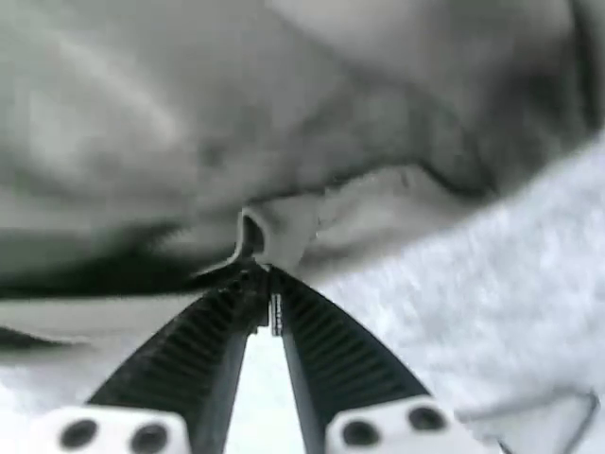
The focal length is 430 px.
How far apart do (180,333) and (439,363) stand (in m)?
0.140

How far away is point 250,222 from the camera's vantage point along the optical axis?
137 mm

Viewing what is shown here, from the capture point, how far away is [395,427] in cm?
7.5

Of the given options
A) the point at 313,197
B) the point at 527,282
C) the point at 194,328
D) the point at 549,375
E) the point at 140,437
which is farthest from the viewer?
the point at 549,375

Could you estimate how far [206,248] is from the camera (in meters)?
0.145

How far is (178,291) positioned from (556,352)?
6.85 inches

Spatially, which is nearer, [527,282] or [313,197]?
[313,197]

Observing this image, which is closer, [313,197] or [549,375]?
[313,197]

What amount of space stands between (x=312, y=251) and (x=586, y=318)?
0.129 m

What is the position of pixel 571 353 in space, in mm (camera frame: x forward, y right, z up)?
(202, 129, -62)

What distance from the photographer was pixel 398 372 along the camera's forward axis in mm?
90

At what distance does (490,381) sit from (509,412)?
3.7cm

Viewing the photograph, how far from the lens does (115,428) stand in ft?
0.239

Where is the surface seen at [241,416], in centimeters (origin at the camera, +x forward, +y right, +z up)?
(21.7, -2.8, -9.8)

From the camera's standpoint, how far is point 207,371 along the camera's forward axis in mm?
92

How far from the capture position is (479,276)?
0.528 feet

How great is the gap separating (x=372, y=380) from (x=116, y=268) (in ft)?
0.321

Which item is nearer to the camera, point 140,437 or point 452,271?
point 140,437

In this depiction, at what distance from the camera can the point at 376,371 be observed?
91mm

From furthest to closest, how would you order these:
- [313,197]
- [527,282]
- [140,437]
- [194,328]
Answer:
[527,282] → [313,197] → [194,328] → [140,437]

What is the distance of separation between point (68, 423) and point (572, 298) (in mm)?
184

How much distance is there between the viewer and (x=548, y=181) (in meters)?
0.135

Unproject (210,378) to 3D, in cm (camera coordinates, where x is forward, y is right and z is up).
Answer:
(9.0, -1.8, -3.3)
